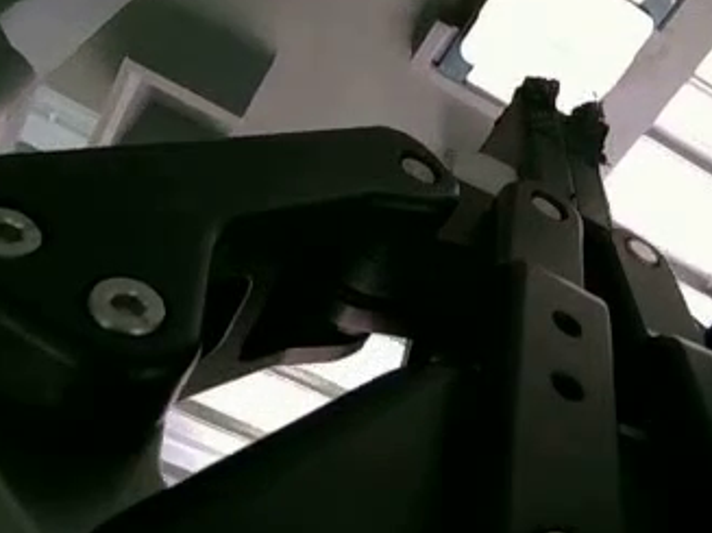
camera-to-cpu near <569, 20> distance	226 millimetres
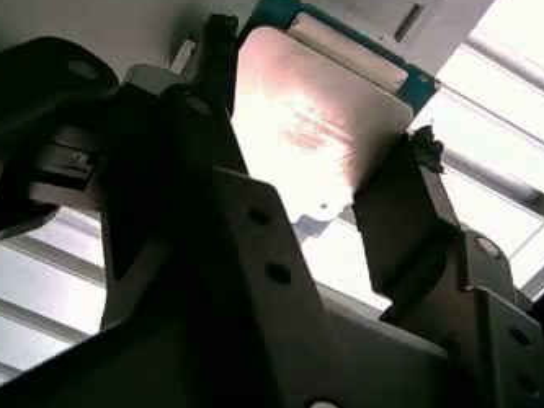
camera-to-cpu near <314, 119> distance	145 millimetres
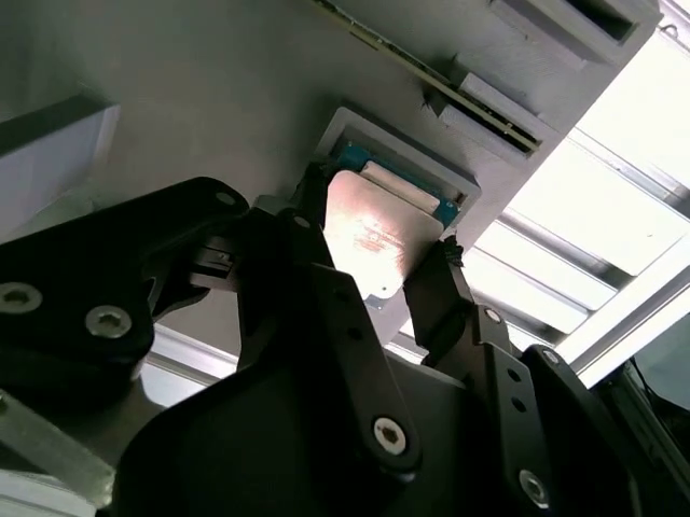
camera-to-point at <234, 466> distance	57 millimetres
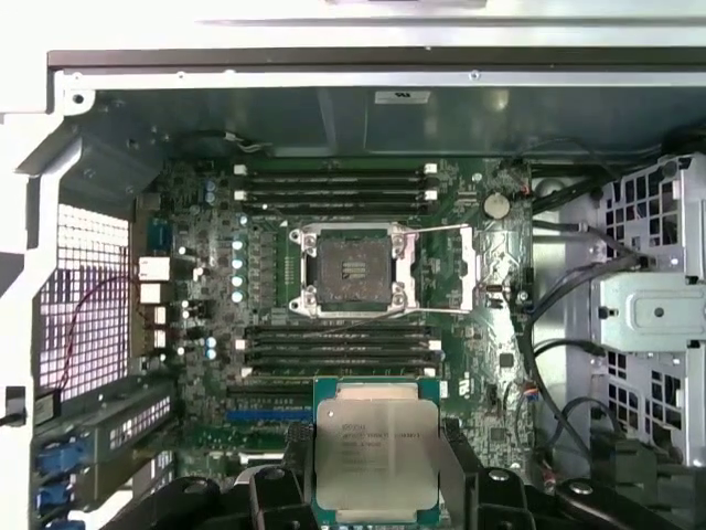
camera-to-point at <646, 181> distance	306 millimetres
